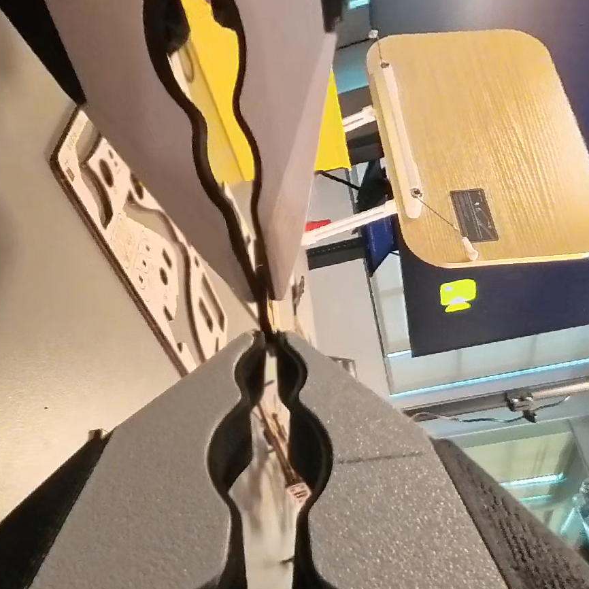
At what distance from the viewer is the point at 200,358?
0.30 metres

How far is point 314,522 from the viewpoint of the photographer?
7.5 cm

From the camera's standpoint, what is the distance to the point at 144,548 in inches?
2.76

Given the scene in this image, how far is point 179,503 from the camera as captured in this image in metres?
0.08

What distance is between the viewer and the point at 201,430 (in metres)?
0.09

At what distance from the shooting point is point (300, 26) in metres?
0.13

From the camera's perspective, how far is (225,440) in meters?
0.10

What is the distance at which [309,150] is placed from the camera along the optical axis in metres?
0.14

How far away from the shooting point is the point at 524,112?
723 mm
